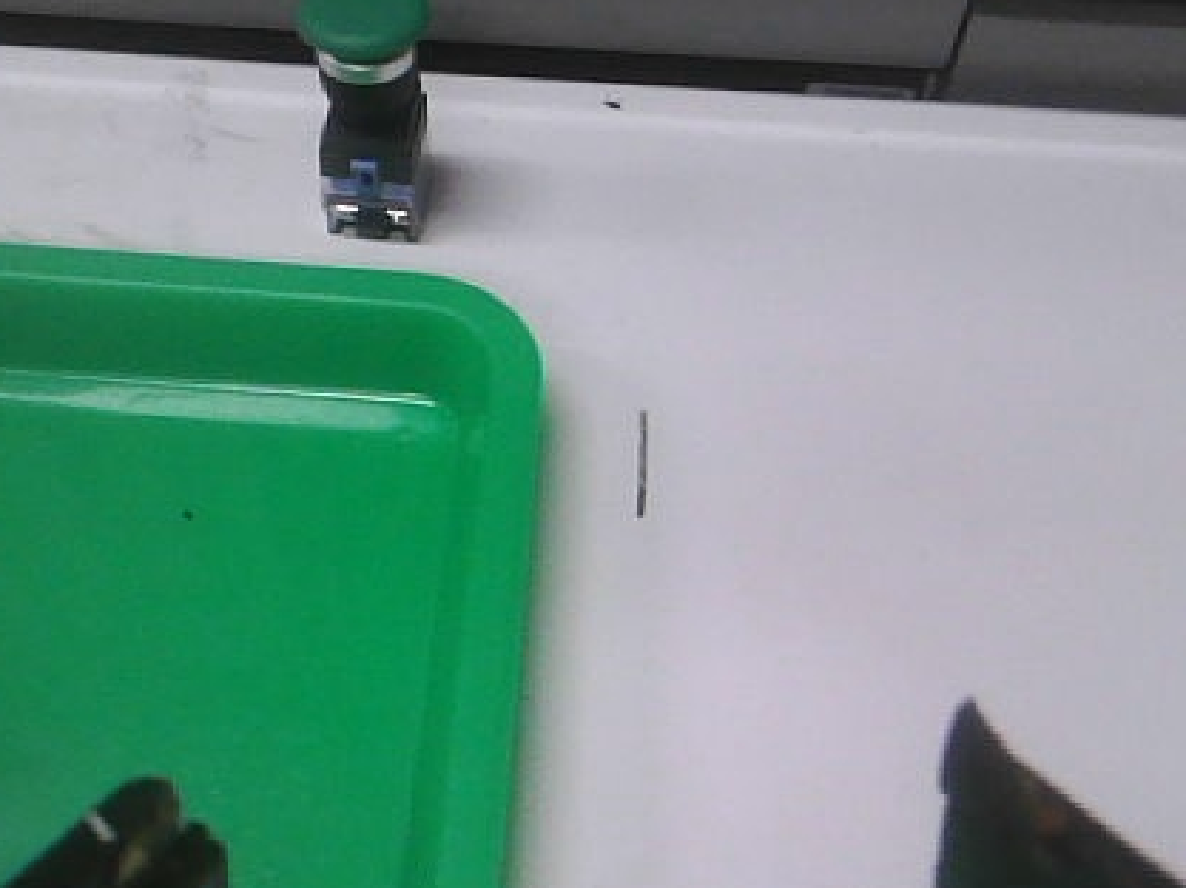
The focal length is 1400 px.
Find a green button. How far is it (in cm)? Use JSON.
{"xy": [365, 15], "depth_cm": 39.5}
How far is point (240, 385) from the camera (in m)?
0.406
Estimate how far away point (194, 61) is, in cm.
49.6
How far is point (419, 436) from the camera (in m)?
0.399
